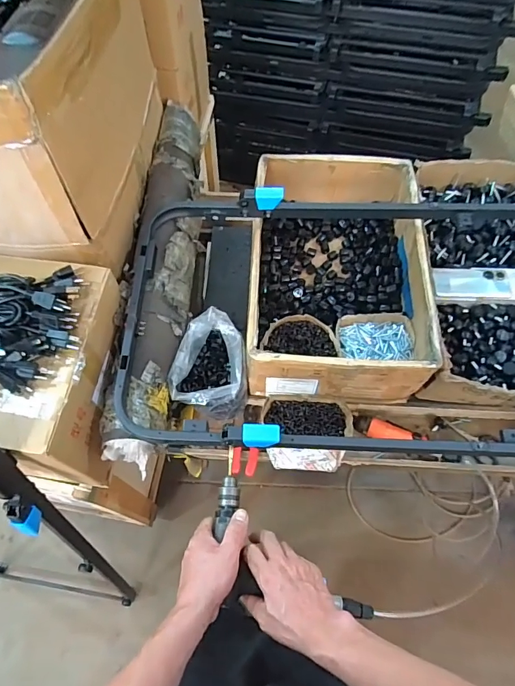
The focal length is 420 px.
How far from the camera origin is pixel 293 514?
4.735 ft

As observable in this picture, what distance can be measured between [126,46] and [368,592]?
1.52 meters

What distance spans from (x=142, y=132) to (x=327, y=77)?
925mm

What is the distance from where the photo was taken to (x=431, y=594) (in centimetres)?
118.3

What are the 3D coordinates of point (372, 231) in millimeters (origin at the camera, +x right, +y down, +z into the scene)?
(281, -269, 1073)

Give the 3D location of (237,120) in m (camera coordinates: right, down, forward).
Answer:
(-0.087, -0.937, 1.866)

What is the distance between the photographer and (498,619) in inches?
52.63

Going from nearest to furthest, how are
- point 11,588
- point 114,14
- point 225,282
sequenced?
point 114,14 → point 225,282 → point 11,588

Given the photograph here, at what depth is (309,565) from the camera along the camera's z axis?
1.774 ft

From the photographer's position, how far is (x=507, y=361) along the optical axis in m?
0.89

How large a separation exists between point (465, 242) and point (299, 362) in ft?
1.90

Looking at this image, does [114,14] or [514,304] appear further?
[514,304]

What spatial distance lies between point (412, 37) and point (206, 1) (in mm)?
665

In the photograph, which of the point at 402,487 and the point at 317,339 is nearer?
the point at 317,339

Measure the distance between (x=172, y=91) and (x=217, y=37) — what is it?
0.65 metres

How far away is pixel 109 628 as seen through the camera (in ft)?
4.03

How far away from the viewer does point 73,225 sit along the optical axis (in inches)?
27.56

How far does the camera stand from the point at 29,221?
69.4 cm

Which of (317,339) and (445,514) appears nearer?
(317,339)

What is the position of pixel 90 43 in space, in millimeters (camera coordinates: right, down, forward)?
(-250, -444, 652)

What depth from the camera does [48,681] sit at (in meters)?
1.17

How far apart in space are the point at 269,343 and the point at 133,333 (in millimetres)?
290

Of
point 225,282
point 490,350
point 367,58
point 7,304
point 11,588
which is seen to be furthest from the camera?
point 367,58
